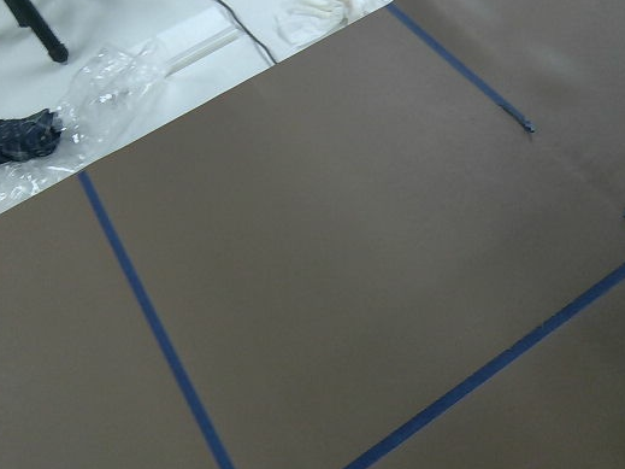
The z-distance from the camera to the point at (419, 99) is 59cm.
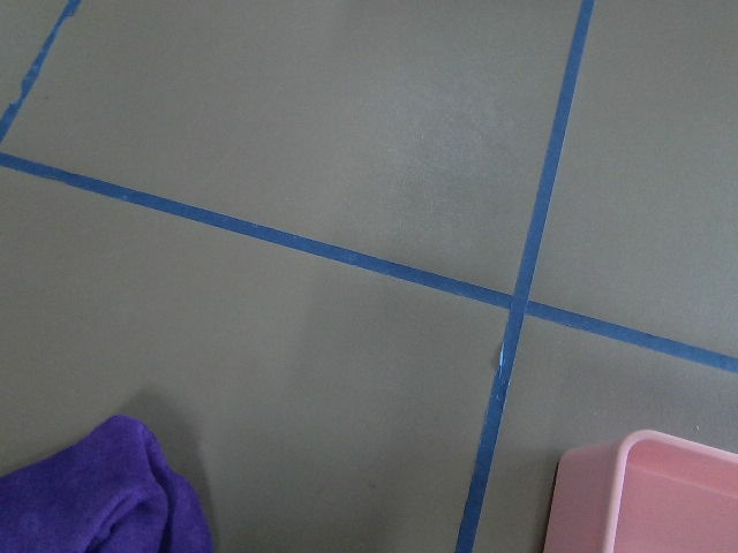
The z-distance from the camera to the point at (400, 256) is 37cm.
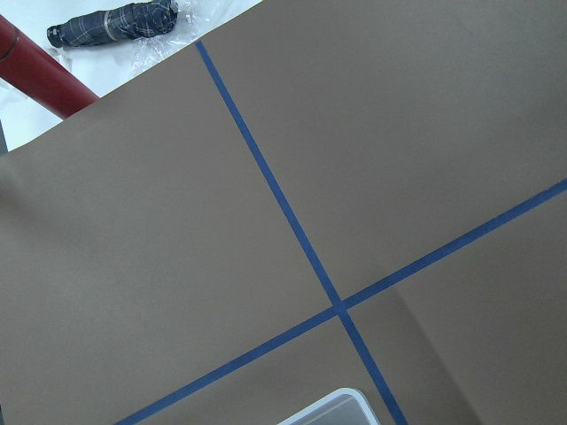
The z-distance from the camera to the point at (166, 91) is 54cm.
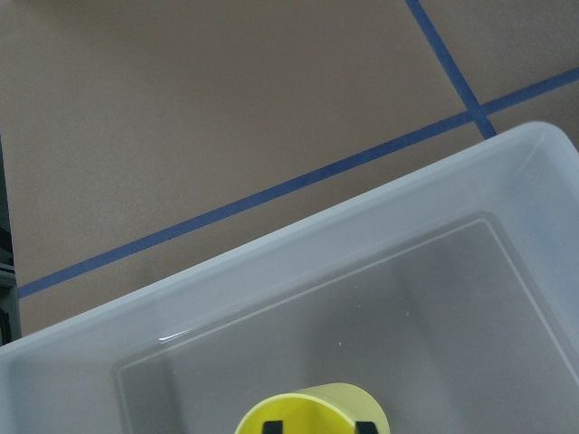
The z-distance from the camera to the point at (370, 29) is 36cm.
